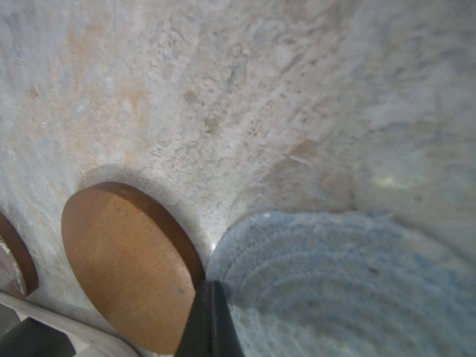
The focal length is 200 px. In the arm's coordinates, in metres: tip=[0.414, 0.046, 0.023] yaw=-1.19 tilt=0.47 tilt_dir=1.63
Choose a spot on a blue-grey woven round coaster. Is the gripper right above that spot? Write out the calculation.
Blue-grey woven round coaster: pixel (336, 284)
Spot straight below the gripper: (214, 279)
Offset right in the image ≈ 0.048 m
Offset up in the image ≈ 0.022 m (measured in the arm's xy plane; from this camera angle, the point appears below the landing spot)
Image right, in the arm's axes = (cos(yaw), sin(yaw)) = (cos(-1.19), sin(-1.19)) = (0.372, -0.928)
Image up, in the arm's axes = (-sin(yaw), cos(yaw)) = (0.928, 0.372)
Move = offset right * image right + offset up * image up = 0.048 * (0.372, -0.928) + 0.022 * (0.928, 0.372) = (0.038, -0.036) m
New position = tip + move = (0.414, 0.046) + (0.038, -0.036) = (0.452, 0.010) m
Distance to move = sqrt(0.038^2 + (-0.036)^2) = 0.052 m
Lined up (within 0.02 m)? 0.052 >= 0.02, so no
